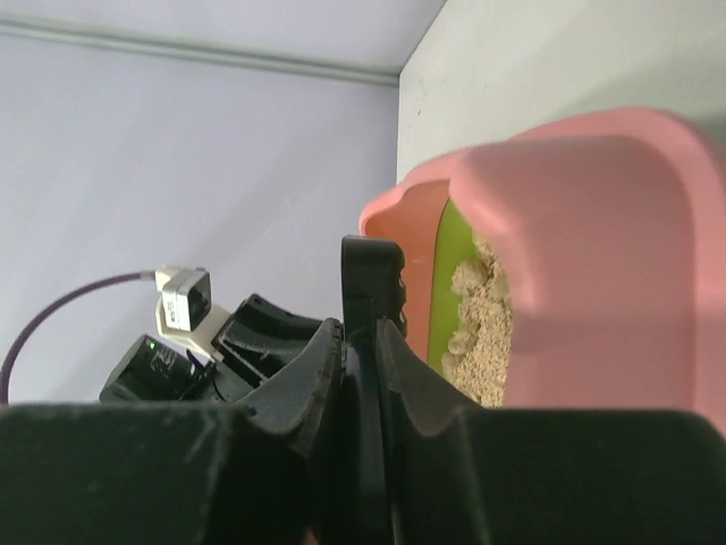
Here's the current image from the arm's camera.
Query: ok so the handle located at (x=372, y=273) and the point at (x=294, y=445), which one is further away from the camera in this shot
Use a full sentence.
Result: Of the pair the handle located at (x=372, y=273) and the point at (x=294, y=445), the one farther out is the handle located at (x=372, y=273).
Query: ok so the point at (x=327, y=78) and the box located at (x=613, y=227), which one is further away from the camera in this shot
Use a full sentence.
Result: Of the pair the point at (x=327, y=78) and the box located at (x=613, y=227), the one farther out is the point at (x=327, y=78).
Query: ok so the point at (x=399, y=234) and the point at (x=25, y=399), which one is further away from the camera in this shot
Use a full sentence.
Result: Of the pair the point at (x=399, y=234) and the point at (x=25, y=399), the one farther out is the point at (x=25, y=399).
